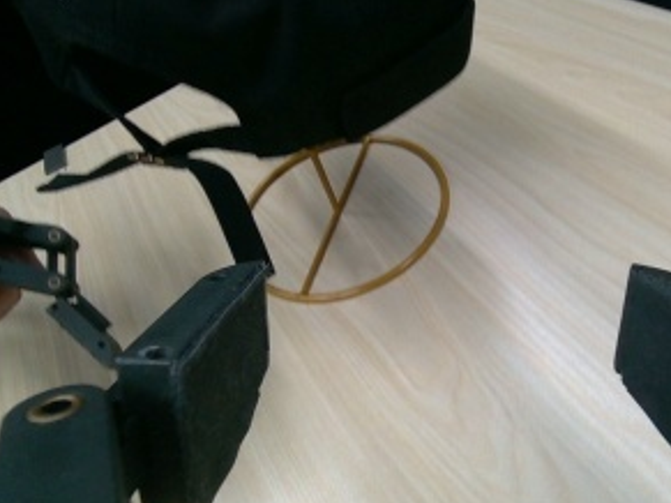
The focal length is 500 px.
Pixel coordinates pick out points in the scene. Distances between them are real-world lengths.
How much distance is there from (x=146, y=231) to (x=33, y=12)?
23.6 centimetres

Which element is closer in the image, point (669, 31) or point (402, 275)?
point (402, 275)

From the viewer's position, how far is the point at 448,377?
261 mm

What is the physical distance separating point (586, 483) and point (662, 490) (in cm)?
3.0

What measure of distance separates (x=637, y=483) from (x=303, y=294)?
211mm

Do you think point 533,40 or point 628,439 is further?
point 533,40

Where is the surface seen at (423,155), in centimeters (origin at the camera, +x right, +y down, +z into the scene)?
(6.7, -7.2, 37.2)

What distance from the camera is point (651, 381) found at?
8.2cm

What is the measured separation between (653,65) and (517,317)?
245 millimetres

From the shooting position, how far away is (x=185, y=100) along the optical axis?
1.802ft

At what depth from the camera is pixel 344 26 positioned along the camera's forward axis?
191 millimetres

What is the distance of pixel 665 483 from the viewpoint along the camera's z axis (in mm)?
197

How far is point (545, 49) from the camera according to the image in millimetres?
410

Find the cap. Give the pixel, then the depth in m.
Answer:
(252, 47), 0.189 m

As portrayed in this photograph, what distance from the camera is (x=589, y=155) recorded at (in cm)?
32.1

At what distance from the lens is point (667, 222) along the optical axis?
0.269 meters

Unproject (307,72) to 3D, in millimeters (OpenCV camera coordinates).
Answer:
(-10, -68, 195)

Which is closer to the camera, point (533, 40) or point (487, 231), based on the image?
point (487, 231)
